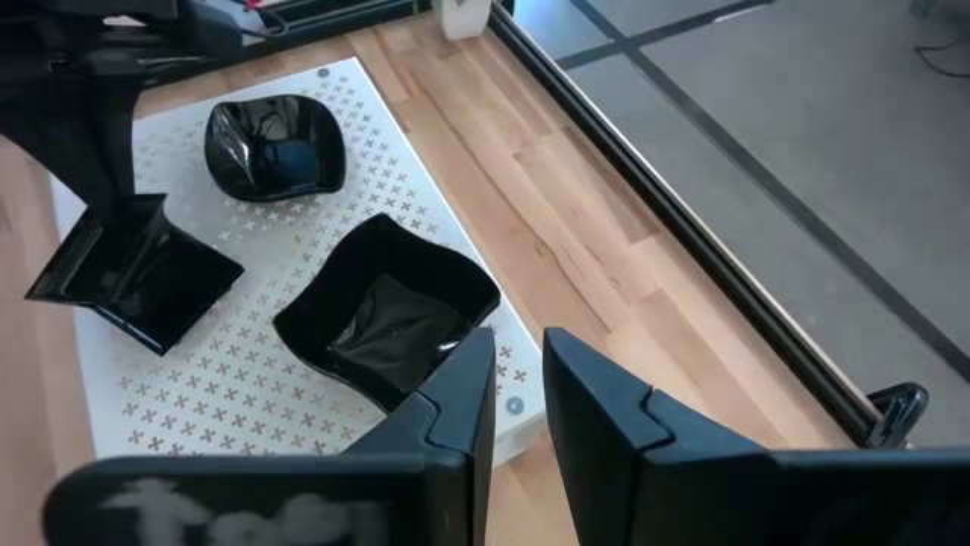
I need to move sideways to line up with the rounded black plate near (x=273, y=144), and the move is 14.5 centimeters left.
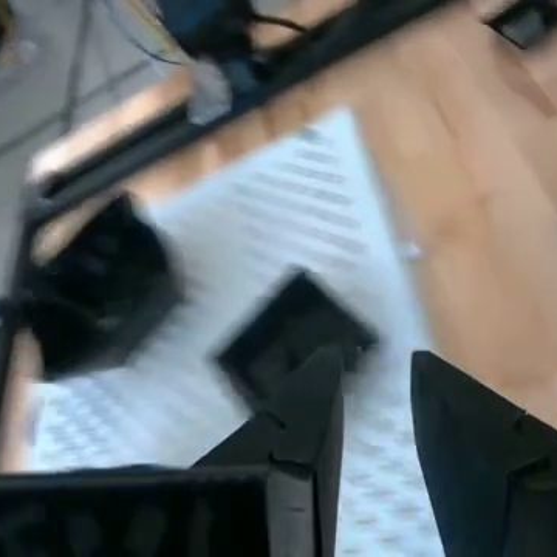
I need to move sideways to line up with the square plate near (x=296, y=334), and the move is 2.7 centimeters left.
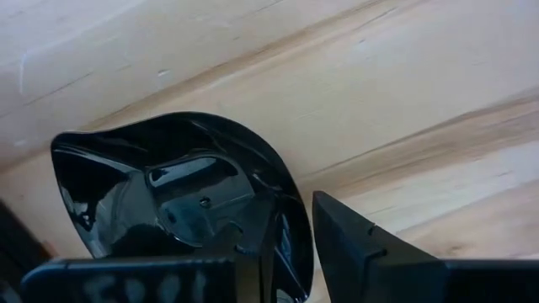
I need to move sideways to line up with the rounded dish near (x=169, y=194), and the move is 5.3 centimeters left.
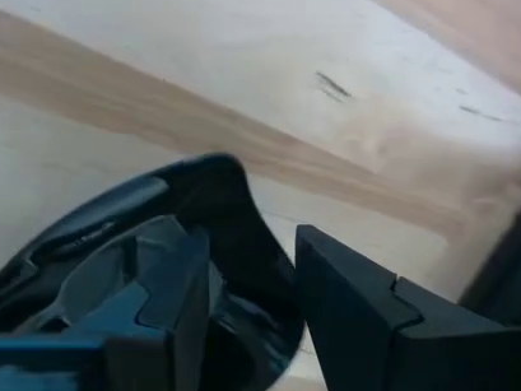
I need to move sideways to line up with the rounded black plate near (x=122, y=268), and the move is 3.7 centimeters left.
